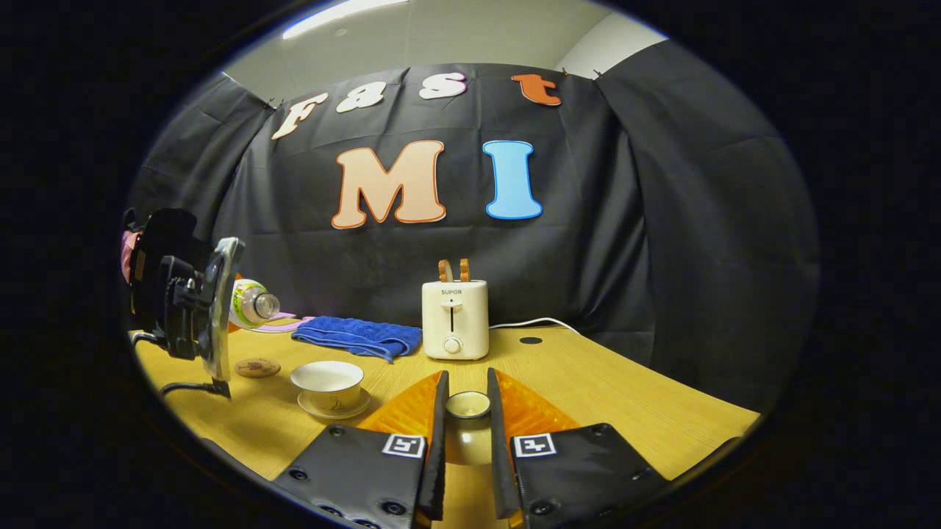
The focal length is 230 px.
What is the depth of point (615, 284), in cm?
68.3
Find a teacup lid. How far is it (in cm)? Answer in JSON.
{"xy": [468, 405], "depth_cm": 11.1}
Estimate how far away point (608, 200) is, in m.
0.684
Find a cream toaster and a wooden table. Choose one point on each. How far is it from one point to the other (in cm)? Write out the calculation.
Cream toaster: pixel (456, 320), depth ≈ 45.8 cm
Wooden table: pixel (625, 397), depth ≈ 23.7 cm
Difference in the image plane ≈ 26.8 cm
Depth difference = 45.8 − 23.7 = 22.1 cm
Total distance = √(difference in the image plane² + depth difference²) = √(26.8² + 22.1²) = 34.7 cm
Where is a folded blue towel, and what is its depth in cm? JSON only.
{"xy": [356, 334], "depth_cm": 52.6}
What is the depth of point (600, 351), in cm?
44.9
